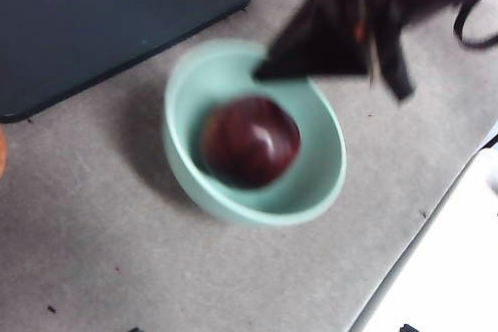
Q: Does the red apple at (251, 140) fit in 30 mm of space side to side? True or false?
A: False
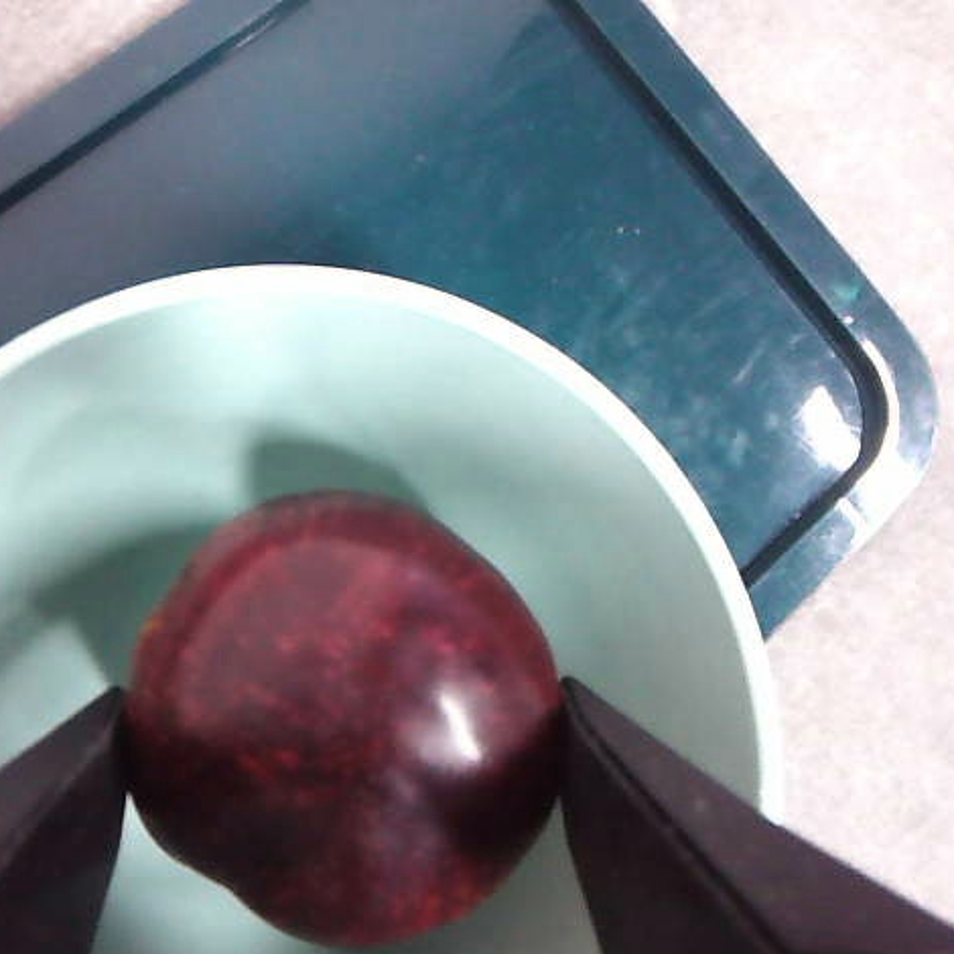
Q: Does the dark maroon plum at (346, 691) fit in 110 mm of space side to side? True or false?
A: True
